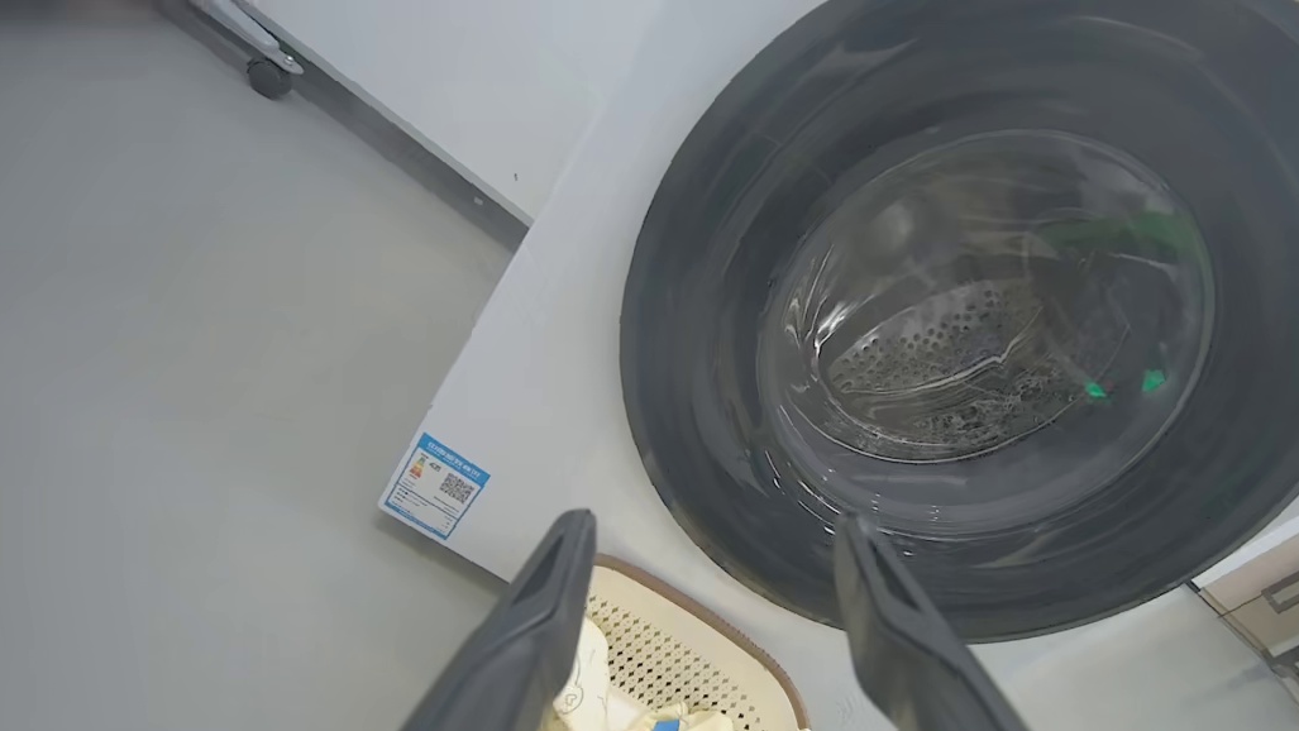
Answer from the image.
How much is the width of the blue-edged sticker at (442, 482)?
(a) 2.4 in (b) 1.2 in (c) 0.5 in
Answer: a
